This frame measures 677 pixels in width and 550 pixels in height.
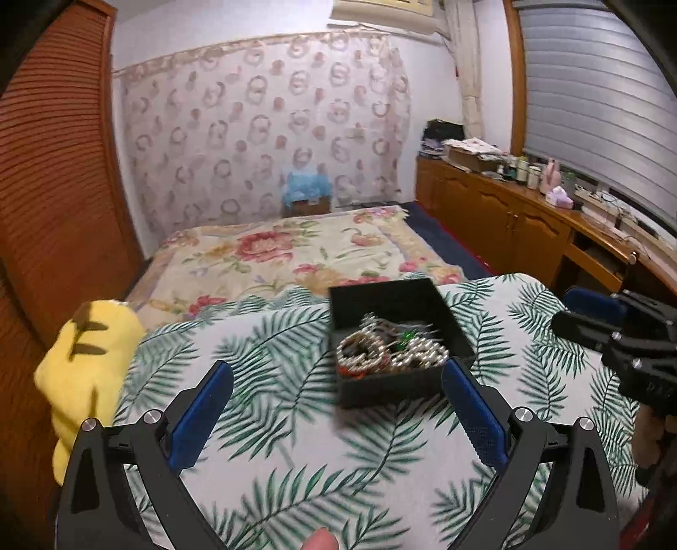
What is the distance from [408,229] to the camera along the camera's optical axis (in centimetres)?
124.0

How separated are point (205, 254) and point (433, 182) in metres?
1.77

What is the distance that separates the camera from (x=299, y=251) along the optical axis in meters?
1.09

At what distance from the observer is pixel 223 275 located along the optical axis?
0.95 metres

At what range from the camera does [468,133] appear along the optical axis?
1.66 m

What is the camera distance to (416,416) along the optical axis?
0.22m

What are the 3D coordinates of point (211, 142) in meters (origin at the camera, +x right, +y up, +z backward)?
(-0.947, 1.091, -1.560)

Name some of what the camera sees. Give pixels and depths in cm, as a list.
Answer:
- black box (398, 383): 21.0 cm

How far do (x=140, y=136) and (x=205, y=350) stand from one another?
2.10 meters

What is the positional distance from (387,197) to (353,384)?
2165 mm

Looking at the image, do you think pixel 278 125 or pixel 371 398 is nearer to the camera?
pixel 371 398

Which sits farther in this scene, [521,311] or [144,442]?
[521,311]

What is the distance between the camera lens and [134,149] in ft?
4.42

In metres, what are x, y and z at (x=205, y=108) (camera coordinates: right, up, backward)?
(-0.975, 1.322, -1.393)

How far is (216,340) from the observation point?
0.31m

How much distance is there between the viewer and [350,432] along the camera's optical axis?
214 millimetres

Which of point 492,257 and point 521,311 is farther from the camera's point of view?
point 492,257

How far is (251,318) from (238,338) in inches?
1.42
